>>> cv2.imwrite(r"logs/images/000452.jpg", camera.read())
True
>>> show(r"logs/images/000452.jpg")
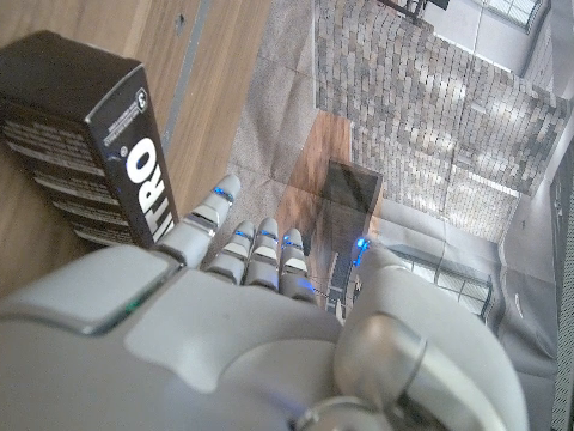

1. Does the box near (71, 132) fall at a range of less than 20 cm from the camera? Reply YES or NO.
YES
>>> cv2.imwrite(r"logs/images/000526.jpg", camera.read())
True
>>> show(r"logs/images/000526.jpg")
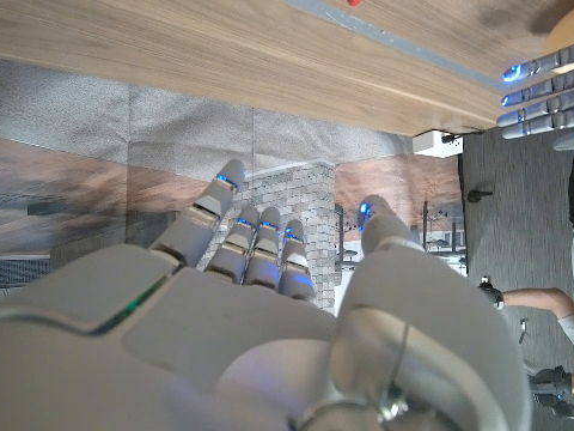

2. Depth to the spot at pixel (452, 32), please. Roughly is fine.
34 cm
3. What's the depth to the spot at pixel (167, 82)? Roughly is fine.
46 cm
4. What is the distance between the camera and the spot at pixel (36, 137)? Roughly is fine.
42 cm
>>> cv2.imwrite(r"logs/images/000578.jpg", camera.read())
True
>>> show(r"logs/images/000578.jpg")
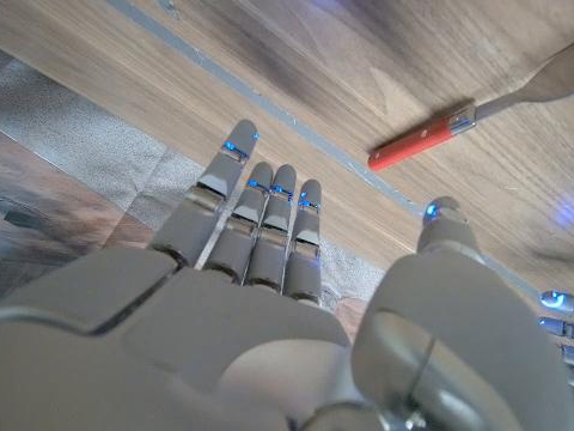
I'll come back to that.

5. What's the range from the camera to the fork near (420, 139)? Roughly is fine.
18 cm
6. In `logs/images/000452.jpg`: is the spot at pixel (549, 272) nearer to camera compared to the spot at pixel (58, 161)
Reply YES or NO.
NO
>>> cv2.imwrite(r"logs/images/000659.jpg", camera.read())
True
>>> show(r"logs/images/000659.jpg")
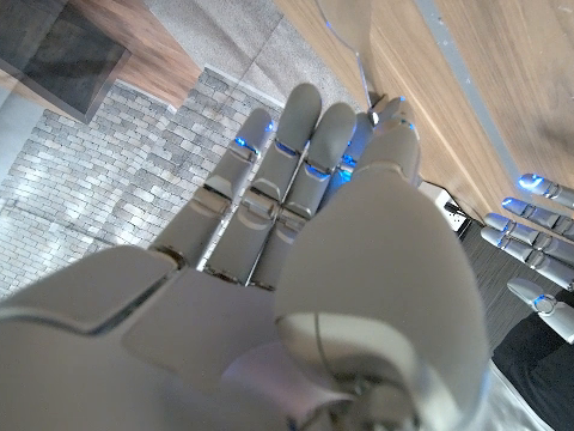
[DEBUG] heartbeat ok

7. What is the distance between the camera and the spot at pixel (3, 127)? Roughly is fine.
41 cm
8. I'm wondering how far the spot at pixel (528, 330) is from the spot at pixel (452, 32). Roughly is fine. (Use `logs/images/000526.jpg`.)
186 cm
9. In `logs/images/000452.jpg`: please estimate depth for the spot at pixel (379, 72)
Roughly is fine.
60 cm
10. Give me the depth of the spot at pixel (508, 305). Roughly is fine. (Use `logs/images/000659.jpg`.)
135 cm
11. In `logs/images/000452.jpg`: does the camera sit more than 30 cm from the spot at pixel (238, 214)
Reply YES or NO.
YES
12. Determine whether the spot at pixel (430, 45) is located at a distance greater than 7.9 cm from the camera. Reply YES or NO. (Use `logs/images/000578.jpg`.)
YES
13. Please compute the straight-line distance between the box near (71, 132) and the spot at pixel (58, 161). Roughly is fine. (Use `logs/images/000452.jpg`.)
2 cm
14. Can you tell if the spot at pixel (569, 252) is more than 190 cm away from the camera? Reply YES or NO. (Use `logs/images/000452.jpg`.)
NO
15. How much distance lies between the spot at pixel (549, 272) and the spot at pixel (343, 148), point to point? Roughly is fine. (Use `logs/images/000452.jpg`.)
57 cm
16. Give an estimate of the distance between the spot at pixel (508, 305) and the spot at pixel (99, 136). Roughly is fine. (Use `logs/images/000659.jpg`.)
186 cm
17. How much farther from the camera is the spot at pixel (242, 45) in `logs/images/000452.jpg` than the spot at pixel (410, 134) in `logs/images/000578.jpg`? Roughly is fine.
22 cm
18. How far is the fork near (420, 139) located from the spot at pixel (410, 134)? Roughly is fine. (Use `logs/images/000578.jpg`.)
2 cm
